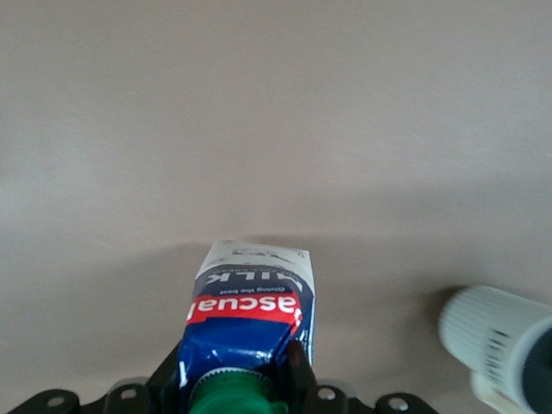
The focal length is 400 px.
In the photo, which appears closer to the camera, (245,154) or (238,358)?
(238,358)

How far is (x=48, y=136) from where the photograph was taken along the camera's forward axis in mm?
353

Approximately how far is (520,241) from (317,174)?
0.219 m

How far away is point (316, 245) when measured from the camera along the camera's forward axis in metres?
0.384

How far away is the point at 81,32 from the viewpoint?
352 mm

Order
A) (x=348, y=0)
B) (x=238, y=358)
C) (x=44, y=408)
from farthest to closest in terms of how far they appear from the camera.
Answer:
(x=348, y=0) > (x=238, y=358) > (x=44, y=408)

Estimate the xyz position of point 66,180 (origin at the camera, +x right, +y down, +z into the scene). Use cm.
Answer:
(-18.9, -2.4, 35.6)

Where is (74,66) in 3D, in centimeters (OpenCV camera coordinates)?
(-17.8, -12.4, 35.3)

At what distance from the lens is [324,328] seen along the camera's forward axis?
1.277ft

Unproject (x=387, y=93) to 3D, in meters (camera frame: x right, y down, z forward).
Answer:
(0.105, -0.106, 0.385)

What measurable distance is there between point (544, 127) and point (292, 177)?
255mm

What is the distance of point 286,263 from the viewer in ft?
0.703

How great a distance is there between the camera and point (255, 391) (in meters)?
0.136

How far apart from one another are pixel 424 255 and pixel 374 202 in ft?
0.241

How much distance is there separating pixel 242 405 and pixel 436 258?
31.6 centimetres

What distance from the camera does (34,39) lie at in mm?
348

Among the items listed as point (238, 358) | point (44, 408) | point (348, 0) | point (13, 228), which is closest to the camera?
point (44, 408)

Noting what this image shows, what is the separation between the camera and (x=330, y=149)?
1.251 ft

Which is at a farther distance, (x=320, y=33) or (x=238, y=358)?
(x=320, y=33)

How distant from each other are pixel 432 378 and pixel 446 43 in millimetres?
329

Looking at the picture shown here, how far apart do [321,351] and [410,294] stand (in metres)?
0.105

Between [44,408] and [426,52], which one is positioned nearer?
[44,408]

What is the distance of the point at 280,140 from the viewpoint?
376 millimetres
